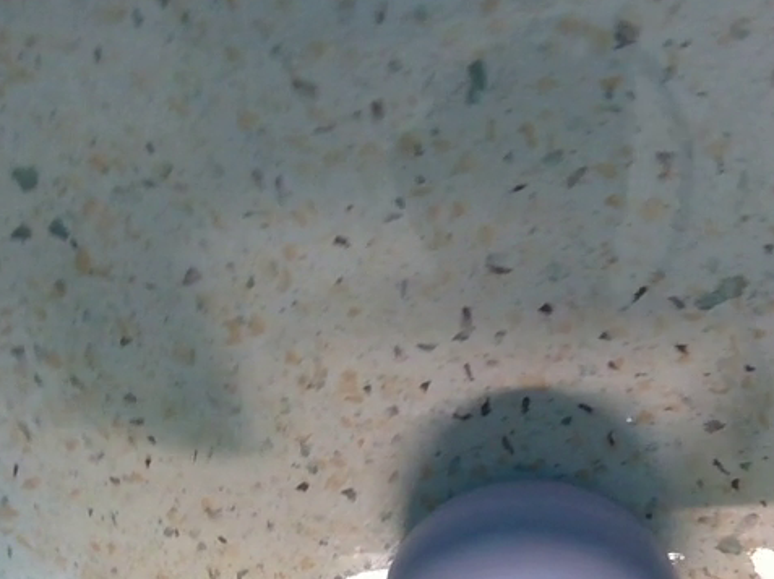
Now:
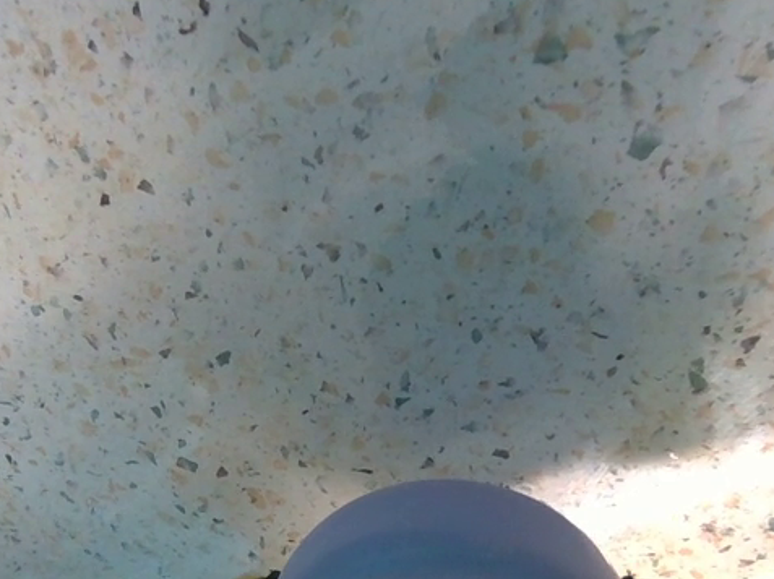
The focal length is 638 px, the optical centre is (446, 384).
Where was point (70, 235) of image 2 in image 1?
[248, 496]
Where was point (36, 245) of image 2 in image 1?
[206, 489]
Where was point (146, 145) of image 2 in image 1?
[371, 468]
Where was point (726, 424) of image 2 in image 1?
out of view
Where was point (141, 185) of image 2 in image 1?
[346, 491]
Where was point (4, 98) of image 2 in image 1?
[254, 382]
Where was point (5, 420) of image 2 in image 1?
out of view
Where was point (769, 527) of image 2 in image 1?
out of view
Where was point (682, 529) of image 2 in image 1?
out of view
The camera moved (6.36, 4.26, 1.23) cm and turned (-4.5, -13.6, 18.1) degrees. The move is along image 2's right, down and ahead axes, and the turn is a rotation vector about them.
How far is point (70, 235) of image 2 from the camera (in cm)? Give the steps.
Match in image 1: (248, 496)
Lens distortion: small
With the camera's turn undone = (248, 496) rotated by (4.5, 13.6, -18.1) degrees = (439, 472)
Shift in x = 439 - 70 = 369 px
Pixels from centre = 439 - 446 = -7 px
Depth = (focal length × move right - pixels from centre × move ahead) / shift = (638 × 6.36 - (-7) × 1.23) / 369 = (4057.68 - (-8.61)) / 369 = 4066.29 / 369 = 11.0 cm
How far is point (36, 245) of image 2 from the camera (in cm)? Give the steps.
Match in image 1: (206, 489)
Lens distortion: small
With the camera's turn undone = (206, 489) rotated by (4.5, 13.6, -18.1) degrees = (400, 477)
Shift in x = 400 - 36 = 364 px
Pixels from centre = 400 - 446 = -46 px
Depth = (focal length × move right - pixels from centre × move ahead) / shift = (638 × 6.36 - (-46) × 1.23) / 364 = (4057.68 - (-56.58)) / 364 = 4114.26 / 364 = 11.3 cm
